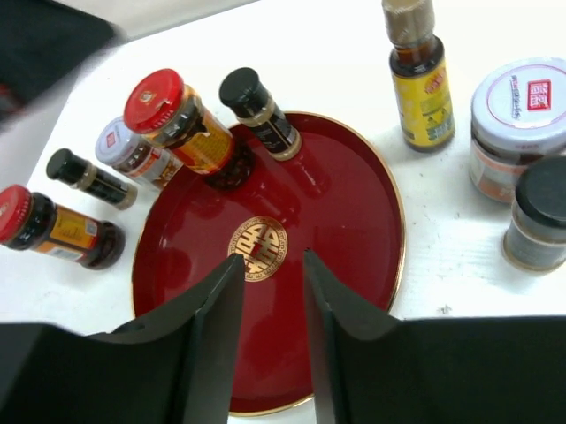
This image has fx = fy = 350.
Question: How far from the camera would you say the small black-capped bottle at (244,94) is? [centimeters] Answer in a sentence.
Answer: From where the picture was taken, the small black-capped bottle at (244,94) is about 30 centimeters away.

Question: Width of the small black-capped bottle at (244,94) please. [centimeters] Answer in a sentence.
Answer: The real-world width of the small black-capped bottle at (244,94) is close to 4 centimeters.

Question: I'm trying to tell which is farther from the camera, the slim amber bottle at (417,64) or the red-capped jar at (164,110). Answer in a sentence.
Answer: Out of the slim amber bottle at (417,64) and the red-capped jar at (164,110), the one further from the camera is the red-capped jar.

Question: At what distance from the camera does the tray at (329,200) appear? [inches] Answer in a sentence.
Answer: The tray at (329,200) has a depth from the camera of 14 inches.

